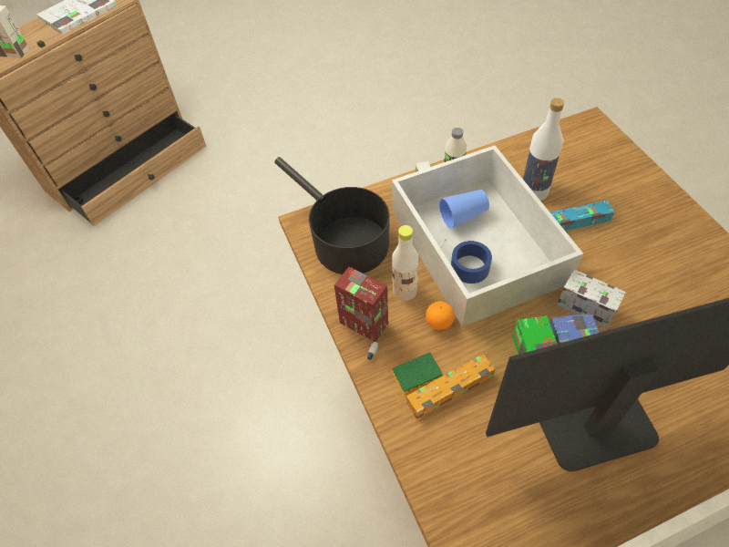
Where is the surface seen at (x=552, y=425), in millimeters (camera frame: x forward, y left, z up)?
(1260, -393, -317)

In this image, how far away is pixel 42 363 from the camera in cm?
225.3

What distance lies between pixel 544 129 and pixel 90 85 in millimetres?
1858

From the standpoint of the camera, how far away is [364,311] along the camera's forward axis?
1.319 metres

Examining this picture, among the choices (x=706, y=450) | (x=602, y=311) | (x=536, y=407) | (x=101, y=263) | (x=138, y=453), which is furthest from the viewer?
(x=101, y=263)

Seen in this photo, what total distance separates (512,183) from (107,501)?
1.596 meters

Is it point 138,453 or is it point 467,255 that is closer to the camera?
point 467,255

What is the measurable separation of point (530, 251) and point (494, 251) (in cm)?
9.2

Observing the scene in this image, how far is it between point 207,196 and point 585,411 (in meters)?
1.968

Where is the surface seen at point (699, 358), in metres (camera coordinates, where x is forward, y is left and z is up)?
(1.118, -0.621, -0.158)

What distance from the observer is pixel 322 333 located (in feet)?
7.455

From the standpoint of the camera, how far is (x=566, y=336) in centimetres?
133.9

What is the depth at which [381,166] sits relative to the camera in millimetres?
2776

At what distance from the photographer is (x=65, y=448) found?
2055 millimetres

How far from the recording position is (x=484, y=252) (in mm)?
1493

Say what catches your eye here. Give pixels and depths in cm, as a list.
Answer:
- box (584, 215): 155.2 cm
- pot (345, 225): 161.4 cm
- monitor (609, 383): 109.4 cm

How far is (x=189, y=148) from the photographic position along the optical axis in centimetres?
281.1

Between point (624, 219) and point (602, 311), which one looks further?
point (624, 219)
